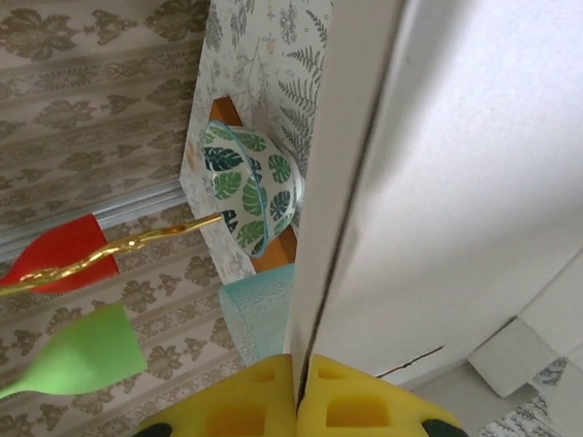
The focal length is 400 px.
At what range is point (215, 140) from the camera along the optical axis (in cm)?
36.6

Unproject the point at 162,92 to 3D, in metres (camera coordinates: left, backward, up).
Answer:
(0.172, -0.536, 0.169)

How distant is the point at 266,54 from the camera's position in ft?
1.08

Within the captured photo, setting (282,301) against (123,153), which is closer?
(282,301)

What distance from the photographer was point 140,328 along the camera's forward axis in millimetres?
798

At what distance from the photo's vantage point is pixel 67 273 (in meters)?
0.40

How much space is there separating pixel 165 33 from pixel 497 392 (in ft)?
1.44

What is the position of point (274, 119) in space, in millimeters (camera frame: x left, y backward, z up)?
(15, -356, 88)

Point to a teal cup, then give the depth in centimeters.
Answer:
(257, 320), 28.2 centimeters

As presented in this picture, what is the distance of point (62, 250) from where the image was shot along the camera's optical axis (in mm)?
437

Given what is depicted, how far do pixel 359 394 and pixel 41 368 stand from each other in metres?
0.43

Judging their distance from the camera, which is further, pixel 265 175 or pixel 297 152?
pixel 297 152

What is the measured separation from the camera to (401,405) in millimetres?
67

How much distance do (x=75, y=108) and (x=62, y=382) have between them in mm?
315

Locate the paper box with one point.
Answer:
[474,160]

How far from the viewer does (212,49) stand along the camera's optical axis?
427mm

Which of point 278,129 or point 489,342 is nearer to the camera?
point 489,342

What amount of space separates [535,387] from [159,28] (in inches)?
17.53

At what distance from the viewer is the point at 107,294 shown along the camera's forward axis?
2.614ft
